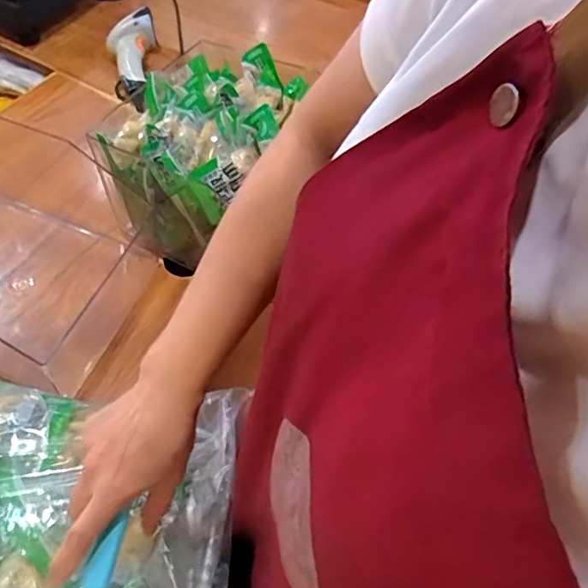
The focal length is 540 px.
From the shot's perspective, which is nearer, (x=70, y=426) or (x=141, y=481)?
(x=141, y=481)

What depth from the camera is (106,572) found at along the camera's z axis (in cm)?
33.7

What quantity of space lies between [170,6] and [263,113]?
0.571 m

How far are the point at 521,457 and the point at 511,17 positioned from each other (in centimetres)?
14.2

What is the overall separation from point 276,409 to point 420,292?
0.337 feet

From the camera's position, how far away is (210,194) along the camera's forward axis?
1.712 feet

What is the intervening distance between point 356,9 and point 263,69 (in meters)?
0.565

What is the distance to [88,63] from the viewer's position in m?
0.841

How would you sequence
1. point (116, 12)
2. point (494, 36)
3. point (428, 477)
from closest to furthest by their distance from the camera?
point (428, 477), point (494, 36), point (116, 12)

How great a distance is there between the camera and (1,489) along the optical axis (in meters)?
0.388

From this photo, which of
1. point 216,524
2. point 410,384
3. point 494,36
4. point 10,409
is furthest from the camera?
point 10,409

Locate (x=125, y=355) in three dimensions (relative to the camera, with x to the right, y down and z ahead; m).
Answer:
(-0.186, 0.068, 0.569)

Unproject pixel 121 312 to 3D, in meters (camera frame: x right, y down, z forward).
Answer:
(-0.209, 0.022, 0.626)

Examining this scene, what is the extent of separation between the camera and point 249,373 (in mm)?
473

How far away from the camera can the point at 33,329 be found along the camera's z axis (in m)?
0.572

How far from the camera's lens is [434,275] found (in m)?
0.180

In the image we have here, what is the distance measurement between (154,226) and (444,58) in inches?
18.56

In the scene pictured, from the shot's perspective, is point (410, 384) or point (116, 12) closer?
point (410, 384)

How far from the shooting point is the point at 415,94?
206 mm

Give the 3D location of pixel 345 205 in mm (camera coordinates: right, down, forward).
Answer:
(19, -35, 218)

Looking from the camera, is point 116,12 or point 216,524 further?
point 116,12

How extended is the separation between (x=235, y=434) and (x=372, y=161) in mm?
300

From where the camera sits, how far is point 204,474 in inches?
16.88
